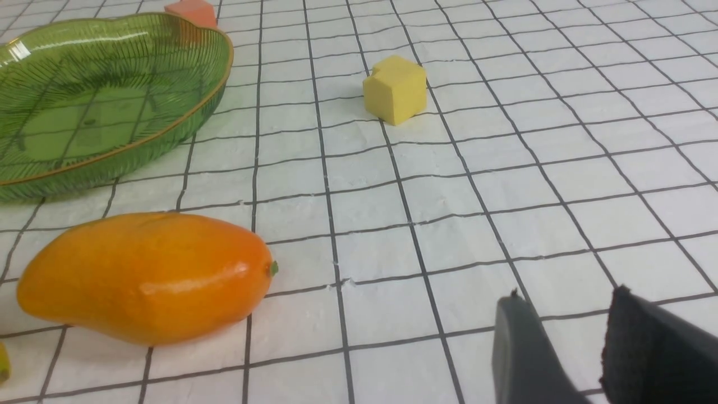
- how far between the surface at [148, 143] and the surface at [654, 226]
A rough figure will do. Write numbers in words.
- thirty-one centimetres
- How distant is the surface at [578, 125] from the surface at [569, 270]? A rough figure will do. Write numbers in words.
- fourteen centimetres
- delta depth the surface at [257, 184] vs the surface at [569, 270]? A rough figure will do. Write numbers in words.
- seven centimetres
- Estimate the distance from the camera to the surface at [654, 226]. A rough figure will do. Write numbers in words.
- twenty-nine centimetres
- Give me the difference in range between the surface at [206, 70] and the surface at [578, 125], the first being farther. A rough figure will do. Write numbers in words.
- seven centimetres
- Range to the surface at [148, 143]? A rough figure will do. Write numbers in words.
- thirty-three centimetres
